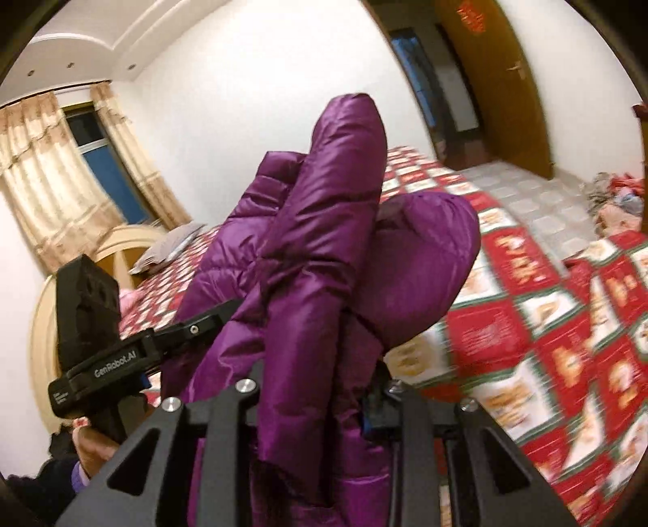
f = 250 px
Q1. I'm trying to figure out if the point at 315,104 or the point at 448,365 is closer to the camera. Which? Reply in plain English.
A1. Closer: the point at 448,365

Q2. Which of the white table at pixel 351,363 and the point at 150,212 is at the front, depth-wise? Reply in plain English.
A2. I can't spot any white table.

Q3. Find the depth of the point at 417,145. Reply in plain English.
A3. That's 6.0 feet.

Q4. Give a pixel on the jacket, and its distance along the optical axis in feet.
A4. 324,243, 0.3 feet

